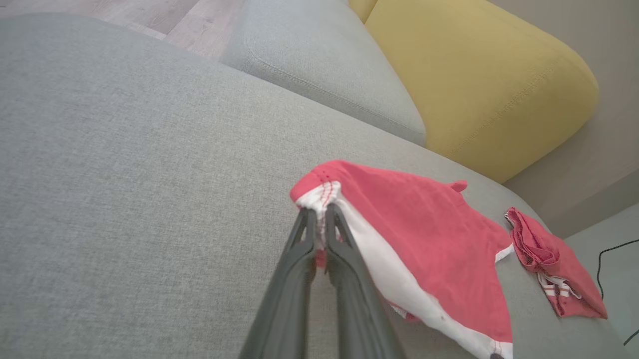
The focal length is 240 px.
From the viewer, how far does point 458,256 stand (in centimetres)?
25.7

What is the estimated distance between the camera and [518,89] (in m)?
0.566

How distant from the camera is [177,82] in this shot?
0.270 metres

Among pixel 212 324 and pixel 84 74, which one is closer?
pixel 212 324

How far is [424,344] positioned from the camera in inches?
8.31

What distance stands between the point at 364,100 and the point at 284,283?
0.594 metres

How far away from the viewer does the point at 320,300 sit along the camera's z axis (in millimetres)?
188

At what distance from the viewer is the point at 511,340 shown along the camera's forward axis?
0.249 metres

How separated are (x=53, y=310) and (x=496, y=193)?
2.280 ft

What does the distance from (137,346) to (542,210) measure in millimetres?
971

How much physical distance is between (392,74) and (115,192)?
2.896ft

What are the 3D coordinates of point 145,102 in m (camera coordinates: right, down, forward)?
(-0.166, -0.085, 0.229)

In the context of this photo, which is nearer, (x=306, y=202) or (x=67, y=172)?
(x=306, y=202)

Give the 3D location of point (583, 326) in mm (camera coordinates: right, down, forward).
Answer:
(435, 223, 371)

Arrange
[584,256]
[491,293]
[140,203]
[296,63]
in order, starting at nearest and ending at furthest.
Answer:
[140,203]
[491,293]
[296,63]
[584,256]

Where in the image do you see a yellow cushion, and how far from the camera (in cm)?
(479, 75), 65.1 cm

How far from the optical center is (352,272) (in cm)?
7.4

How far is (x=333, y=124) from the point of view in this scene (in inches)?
14.59
